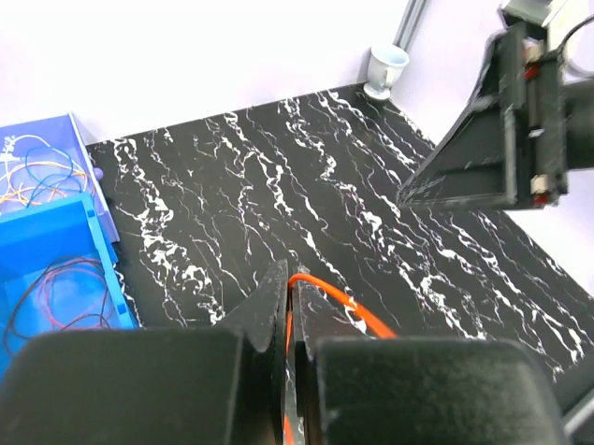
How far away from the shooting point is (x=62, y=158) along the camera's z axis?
0.608 metres

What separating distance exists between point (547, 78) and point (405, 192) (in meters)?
0.107

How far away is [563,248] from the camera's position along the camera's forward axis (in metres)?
0.655

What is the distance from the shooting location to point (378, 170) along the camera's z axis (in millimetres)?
720

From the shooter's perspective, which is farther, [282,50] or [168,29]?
[282,50]

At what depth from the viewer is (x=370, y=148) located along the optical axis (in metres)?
0.755

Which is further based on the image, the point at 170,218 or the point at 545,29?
the point at 170,218

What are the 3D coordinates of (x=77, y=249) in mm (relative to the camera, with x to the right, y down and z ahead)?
(-304, 37, 500)

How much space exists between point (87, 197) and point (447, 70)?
28.37 inches

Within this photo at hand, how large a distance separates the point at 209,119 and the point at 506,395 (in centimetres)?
76.4

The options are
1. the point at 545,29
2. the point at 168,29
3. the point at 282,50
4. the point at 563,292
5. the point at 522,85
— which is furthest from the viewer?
the point at 282,50

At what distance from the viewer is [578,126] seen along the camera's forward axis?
21.6cm

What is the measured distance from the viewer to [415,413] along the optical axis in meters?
0.033

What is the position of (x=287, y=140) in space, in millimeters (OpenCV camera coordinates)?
(-19, -163, 731)

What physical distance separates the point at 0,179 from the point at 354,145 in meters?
0.621

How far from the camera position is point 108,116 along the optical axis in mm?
629

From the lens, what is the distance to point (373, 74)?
82.9cm

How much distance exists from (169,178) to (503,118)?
0.541 metres

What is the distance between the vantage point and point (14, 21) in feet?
1.530

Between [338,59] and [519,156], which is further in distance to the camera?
[338,59]

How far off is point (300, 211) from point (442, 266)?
25.5cm

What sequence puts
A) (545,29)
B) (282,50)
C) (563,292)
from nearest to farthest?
(545,29), (563,292), (282,50)

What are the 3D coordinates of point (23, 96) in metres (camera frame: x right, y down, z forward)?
(-0.404, -0.186, 0.536)
